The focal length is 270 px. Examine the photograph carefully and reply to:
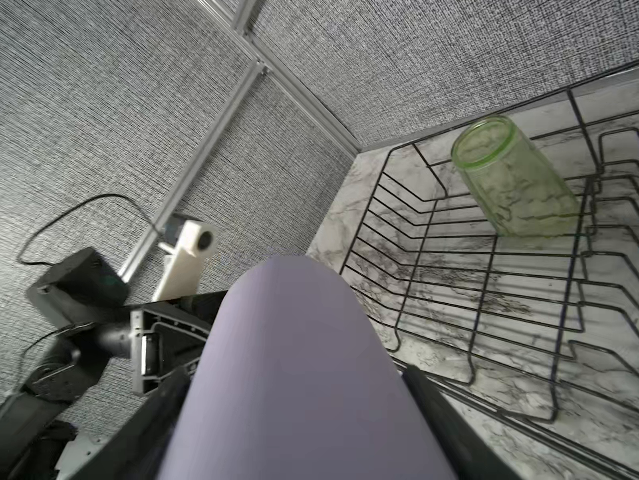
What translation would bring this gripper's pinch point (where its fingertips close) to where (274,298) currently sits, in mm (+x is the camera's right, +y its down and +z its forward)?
(-8, -26, 10)

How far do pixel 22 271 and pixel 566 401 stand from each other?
924mm

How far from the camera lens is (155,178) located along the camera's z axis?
642 millimetres

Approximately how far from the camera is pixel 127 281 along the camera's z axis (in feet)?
2.027

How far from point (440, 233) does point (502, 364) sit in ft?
0.721

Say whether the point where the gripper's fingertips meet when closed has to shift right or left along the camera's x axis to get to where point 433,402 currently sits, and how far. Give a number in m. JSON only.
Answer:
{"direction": "right", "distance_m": 0.045}

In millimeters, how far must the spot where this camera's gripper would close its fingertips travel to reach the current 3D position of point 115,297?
263

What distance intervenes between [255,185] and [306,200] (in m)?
0.172

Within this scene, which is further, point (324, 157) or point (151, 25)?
point (324, 157)

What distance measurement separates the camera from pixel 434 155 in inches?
23.54

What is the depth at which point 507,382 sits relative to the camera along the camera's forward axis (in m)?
0.328

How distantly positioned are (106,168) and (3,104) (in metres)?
0.208

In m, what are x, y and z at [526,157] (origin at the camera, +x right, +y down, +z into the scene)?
(0.202, -0.077, 0.285)

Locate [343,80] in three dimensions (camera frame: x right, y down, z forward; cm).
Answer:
(6.0, -39.4, 70.2)

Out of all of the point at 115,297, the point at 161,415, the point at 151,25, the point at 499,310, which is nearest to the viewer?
the point at 161,415

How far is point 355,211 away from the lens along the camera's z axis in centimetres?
71.7

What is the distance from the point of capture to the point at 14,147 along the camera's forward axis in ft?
1.643

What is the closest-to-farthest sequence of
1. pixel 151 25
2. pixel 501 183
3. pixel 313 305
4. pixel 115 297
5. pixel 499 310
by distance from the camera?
pixel 313 305
pixel 115 297
pixel 501 183
pixel 499 310
pixel 151 25

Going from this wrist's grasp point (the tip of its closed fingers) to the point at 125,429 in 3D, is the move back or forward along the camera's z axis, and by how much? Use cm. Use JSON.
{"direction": "back", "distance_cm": 2.8}

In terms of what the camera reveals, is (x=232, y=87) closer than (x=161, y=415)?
No

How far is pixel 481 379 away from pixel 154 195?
0.732 meters

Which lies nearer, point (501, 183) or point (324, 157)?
point (501, 183)

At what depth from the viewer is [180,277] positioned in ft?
0.866

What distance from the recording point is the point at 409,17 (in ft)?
1.622

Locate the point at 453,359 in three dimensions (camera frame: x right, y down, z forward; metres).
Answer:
(0.174, 0.146, 0.378)

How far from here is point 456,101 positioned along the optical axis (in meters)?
0.596

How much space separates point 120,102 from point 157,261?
372 millimetres
